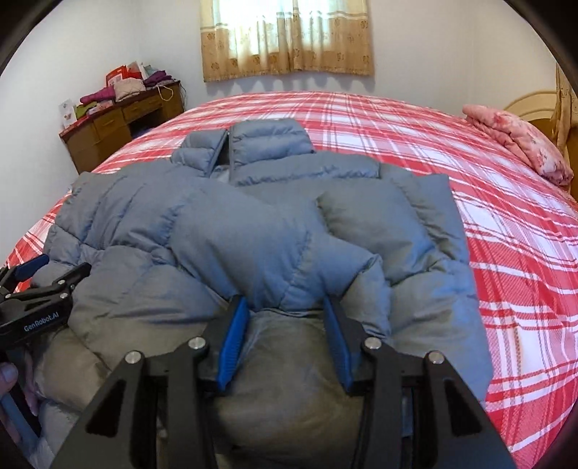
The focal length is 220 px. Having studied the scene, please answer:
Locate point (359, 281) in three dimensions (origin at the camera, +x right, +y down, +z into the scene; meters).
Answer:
(0.042, 0.019, 0.113)

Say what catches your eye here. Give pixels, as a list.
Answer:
- curtain [285,36]

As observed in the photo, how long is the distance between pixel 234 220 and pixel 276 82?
2086 millimetres

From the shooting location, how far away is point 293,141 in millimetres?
255

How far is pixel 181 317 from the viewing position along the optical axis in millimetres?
97

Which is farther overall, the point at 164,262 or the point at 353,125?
the point at 353,125

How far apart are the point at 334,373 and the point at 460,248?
12.3cm

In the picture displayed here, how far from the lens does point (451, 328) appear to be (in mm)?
84

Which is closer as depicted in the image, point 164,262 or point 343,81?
point 164,262

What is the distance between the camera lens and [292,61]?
137.3 centimetres

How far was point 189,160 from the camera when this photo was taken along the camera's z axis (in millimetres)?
261

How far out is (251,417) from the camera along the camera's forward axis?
0.063m

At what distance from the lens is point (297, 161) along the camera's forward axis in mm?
223

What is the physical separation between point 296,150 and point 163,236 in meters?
0.191

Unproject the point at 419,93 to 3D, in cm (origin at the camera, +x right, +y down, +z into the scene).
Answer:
(121.4, -134.9, 132.0)

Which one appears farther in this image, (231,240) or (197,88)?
(197,88)

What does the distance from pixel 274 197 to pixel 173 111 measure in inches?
90.36

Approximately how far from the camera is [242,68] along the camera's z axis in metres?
1.482
